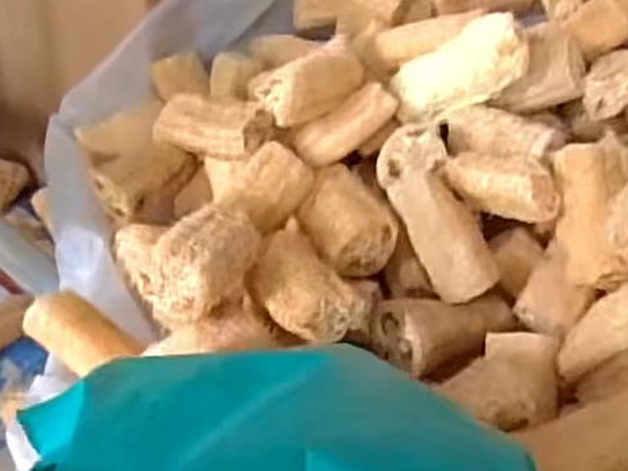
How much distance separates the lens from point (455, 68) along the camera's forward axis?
760 millimetres

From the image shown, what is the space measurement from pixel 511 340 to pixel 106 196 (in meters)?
0.424

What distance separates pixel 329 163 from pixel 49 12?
50.9 centimetres

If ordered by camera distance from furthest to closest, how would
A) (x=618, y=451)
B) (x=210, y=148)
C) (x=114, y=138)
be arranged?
(x=114, y=138) > (x=210, y=148) > (x=618, y=451)

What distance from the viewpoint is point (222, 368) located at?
0.342 metres

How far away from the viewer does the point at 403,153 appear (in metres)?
0.727

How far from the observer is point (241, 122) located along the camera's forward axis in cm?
72.6

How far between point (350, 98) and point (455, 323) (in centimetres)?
24.6

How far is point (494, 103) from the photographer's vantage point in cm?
79.1

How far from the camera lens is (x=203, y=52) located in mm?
1003

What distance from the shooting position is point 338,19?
0.978 m

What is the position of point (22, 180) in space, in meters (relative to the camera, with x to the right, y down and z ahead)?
(-0.447, -0.085, 1.223)

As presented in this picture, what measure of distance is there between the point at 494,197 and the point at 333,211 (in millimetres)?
140

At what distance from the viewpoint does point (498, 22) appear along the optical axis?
2.448ft

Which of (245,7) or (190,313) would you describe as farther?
(245,7)

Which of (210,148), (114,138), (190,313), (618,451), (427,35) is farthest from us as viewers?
(114,138)

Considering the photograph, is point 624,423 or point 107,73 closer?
point 624,423

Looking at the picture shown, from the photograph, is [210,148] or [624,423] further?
[210,148]

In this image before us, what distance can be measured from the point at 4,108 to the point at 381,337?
78.7 centimetres

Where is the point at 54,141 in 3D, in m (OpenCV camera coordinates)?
(-0.309, -0.111, 0.950)

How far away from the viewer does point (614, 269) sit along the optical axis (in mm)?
633

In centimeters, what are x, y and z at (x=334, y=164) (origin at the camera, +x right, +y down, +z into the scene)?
(1.9, -6.7, 76.4)

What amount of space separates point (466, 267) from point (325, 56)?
23.7 cm
